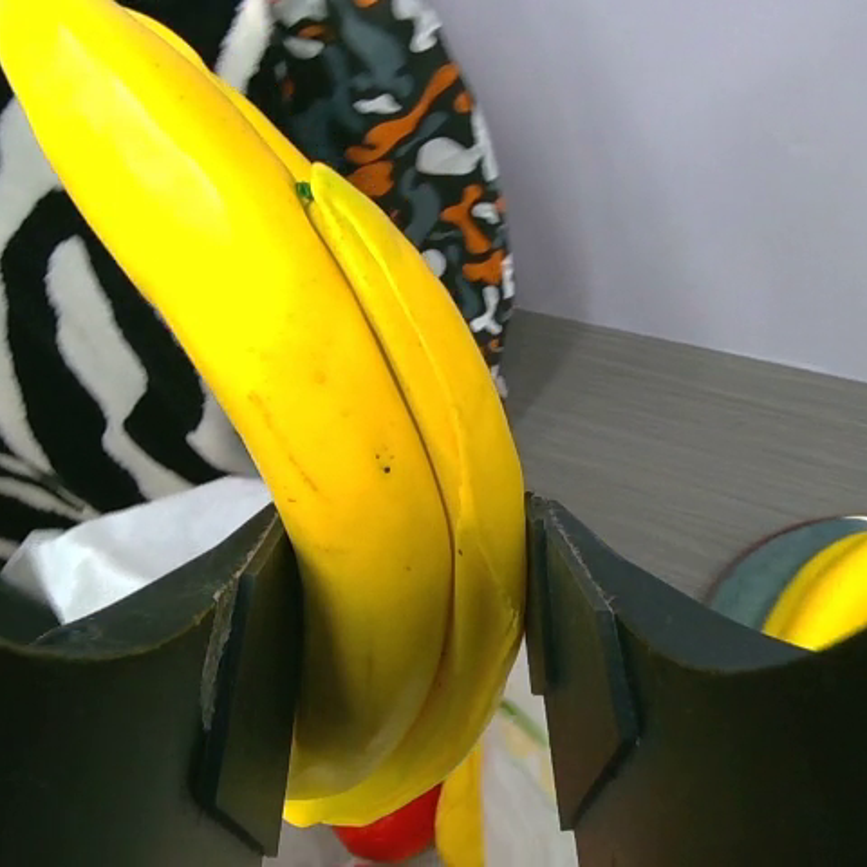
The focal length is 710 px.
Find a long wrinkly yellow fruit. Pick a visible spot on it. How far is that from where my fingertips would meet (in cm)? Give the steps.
Where the fingertips would meet: at (422, 518), depth ~ 14.9 cm
Long wrinkly yellow fruit: at (344, 365), depth ~ 10.1 cm
Forward = object depth - fingertip depth = 10.1 - 14.9 = -4.8 cm
Right of the fingertips ~ -1.0 cm
Down from the fingertips ~ -2.7 cm
Distance = sqrt(forward**2 + right**2 + down**2) = sqrt((-4.8)**2 + (-1.0)**2 + (-2.7)**2) = 5.6 cm
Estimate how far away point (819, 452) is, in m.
0.507
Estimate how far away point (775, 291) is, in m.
0.521
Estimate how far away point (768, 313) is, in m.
0.538
